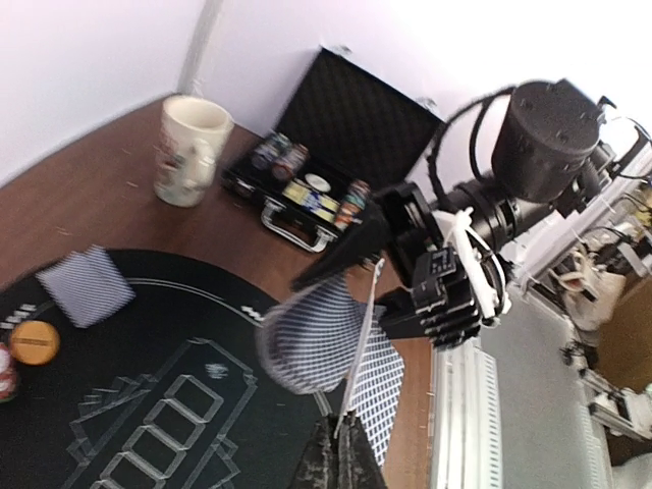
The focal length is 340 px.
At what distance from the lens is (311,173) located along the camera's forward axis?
684 millimetres

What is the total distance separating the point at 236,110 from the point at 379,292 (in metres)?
0.540

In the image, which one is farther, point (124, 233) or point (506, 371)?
point (506, 371)

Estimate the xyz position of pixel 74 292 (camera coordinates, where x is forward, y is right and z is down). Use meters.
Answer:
(0.299, -0.285, 0.042)

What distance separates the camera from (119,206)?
0.412 metres

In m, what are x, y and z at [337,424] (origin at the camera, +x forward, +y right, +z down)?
(0.087, 0.001, 0.047)

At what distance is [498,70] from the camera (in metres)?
0.577

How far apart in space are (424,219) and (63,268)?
381 millimetres

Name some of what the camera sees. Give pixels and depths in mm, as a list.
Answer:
- open black chip case (357, 113): 658 mm

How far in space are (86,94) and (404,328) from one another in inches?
23.26

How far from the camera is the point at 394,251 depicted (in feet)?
0.803

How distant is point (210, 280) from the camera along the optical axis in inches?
16.18

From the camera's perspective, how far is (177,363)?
32.1 centimetres

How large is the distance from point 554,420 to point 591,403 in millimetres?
224

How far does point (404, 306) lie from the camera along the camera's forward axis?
0.763 feet

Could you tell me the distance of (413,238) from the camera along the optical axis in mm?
206

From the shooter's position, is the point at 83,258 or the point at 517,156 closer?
the point at 517,156

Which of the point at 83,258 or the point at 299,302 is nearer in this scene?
the point at 299,302
